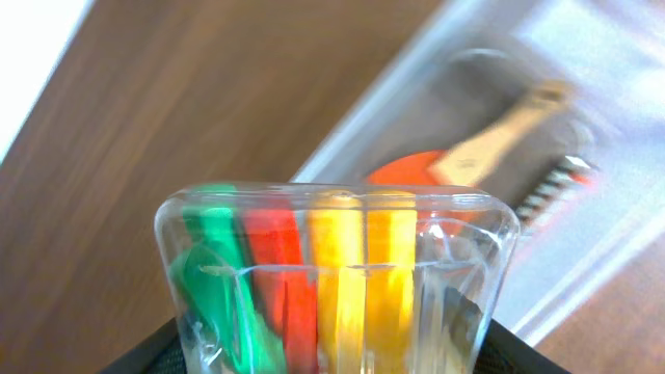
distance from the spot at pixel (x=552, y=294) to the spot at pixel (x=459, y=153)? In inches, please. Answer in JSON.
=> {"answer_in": 6.0}
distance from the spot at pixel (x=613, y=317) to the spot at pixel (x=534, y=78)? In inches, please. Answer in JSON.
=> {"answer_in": 8.8}
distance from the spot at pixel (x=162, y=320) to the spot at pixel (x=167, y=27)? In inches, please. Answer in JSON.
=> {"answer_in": 12.6}
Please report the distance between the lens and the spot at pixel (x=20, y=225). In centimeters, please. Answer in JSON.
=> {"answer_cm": 39.5}
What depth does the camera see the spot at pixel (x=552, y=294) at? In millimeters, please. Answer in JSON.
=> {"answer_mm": 303}
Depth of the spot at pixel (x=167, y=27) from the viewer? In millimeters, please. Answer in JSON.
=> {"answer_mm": 363}
